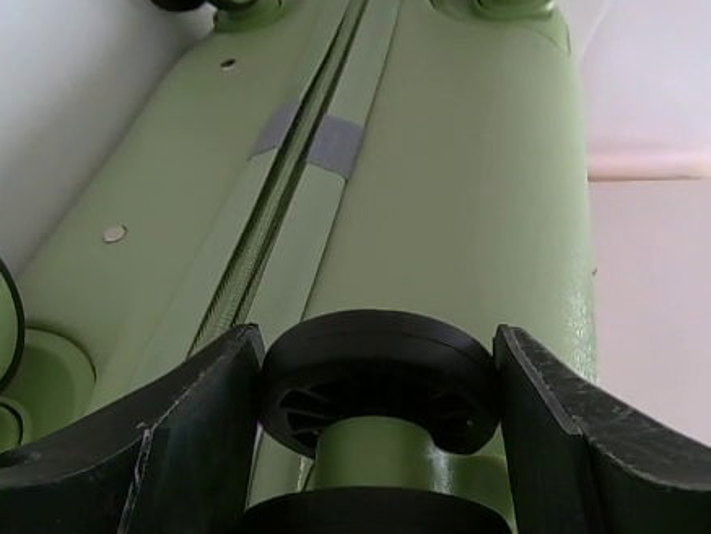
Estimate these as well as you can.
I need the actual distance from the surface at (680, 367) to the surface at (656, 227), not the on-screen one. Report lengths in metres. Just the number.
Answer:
0.208
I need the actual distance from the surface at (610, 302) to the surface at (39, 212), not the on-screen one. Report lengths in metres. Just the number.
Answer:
0.834
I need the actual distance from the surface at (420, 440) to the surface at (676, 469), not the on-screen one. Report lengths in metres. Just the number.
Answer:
0.074
